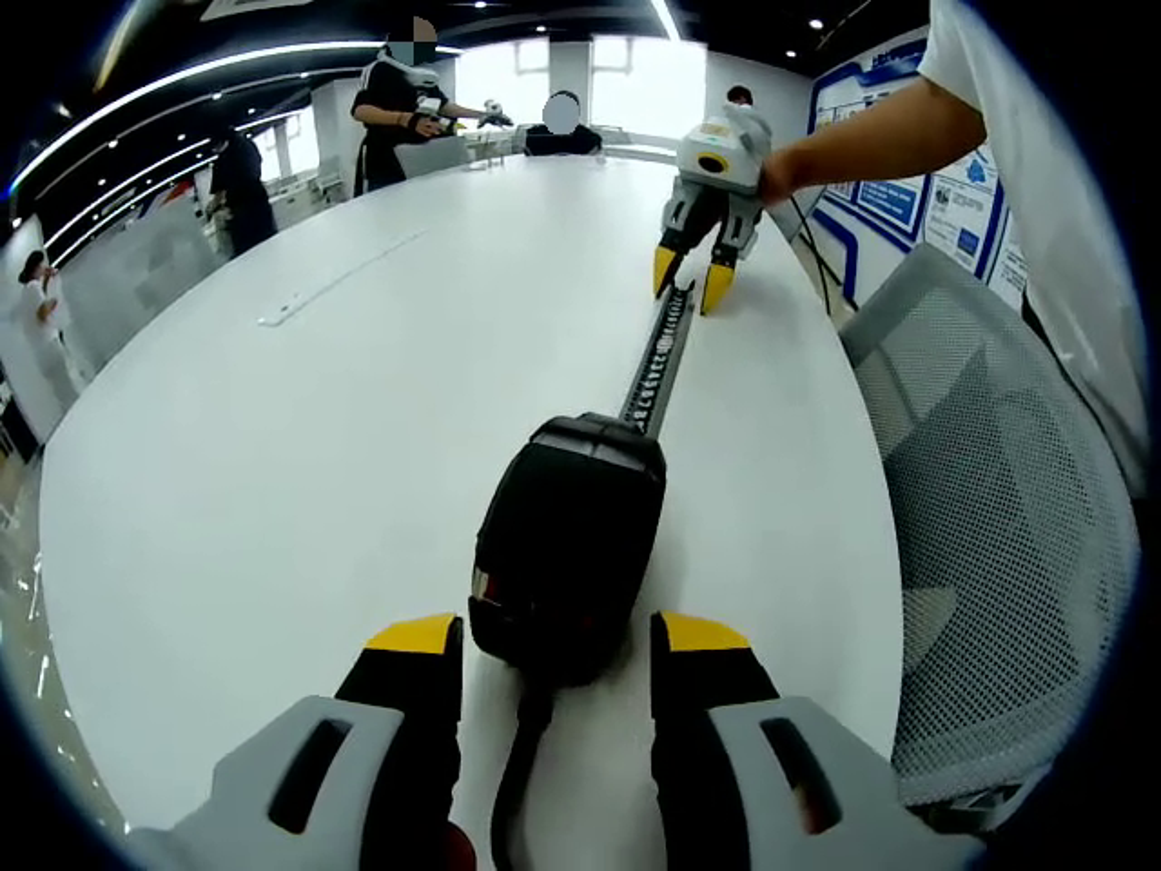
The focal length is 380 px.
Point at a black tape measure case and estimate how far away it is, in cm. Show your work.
Location: (566, 536)
Edge pixels: (487, 518), (644, 571)
Size in the image = √((644 - 487)² + (571 - 518)²) = 166 px
Physical size ≈ 4.1 cm
Depth = focal length × physical size / size in the image = 380 × 4.1 / 166 = 9.4 cm
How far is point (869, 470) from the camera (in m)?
0.204
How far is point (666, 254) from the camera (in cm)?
32.8
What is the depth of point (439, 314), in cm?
31.2
